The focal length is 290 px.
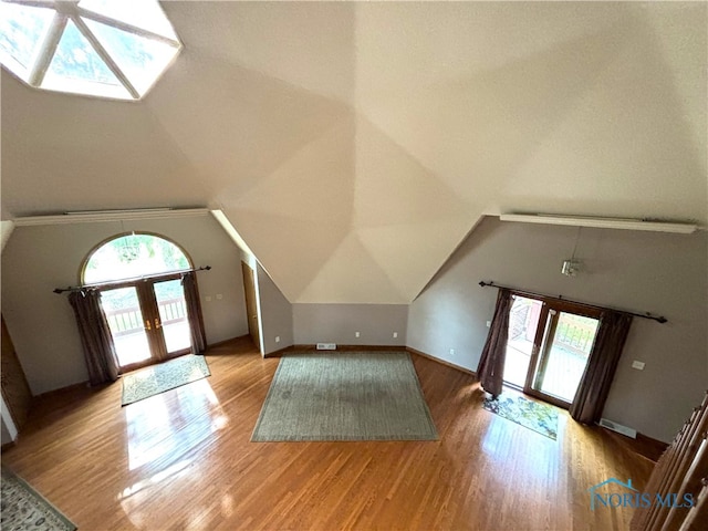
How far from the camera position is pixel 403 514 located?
316cm

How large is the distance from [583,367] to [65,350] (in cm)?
829

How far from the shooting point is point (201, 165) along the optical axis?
295 cm

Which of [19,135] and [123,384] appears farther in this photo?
[123,384]

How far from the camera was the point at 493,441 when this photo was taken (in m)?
4.10

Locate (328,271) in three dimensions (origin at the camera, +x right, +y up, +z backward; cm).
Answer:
(-47, -11, -518)

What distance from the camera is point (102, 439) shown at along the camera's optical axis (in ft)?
13.1

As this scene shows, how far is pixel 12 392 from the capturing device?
160 inches

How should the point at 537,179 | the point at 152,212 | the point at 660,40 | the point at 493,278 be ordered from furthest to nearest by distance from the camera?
the point at 493,278 → the point at 152,212 → the point at 537,179 → the point at 660,40

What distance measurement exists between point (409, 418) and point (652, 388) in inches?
129

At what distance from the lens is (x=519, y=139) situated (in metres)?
2.42

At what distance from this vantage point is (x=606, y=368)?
13.3 ft

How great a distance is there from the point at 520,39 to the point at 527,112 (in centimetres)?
61

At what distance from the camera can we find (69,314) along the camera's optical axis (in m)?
4.70

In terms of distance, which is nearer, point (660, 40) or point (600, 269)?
point (660, 40)

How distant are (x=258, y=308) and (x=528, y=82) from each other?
17.2ft

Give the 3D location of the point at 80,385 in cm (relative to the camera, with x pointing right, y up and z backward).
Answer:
(-471, -206, -497)

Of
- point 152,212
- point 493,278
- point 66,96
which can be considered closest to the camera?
point 66,96

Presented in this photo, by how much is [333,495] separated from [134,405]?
354cm

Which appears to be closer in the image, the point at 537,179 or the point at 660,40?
the point at 660,40

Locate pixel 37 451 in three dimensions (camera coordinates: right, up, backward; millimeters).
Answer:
(-4149, -2440, -3781)

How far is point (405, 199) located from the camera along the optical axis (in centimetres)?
350

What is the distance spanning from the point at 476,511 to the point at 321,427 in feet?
7.06
